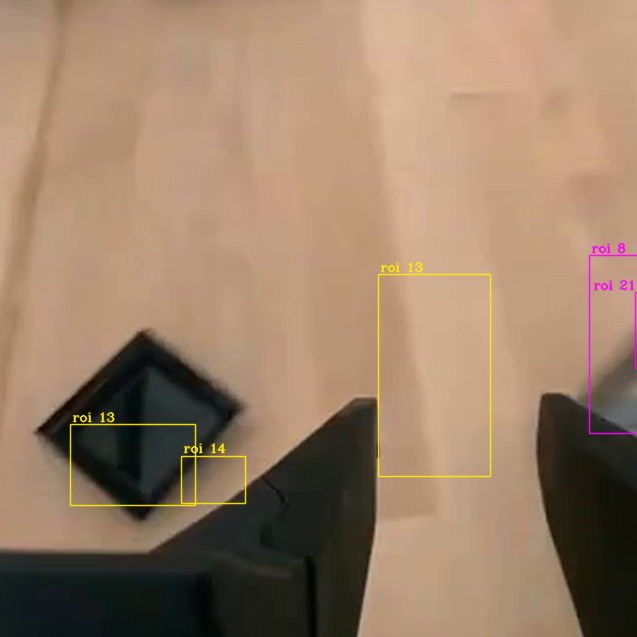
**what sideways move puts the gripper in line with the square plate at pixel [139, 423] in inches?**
4.8 left

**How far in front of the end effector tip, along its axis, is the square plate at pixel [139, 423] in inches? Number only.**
5.9

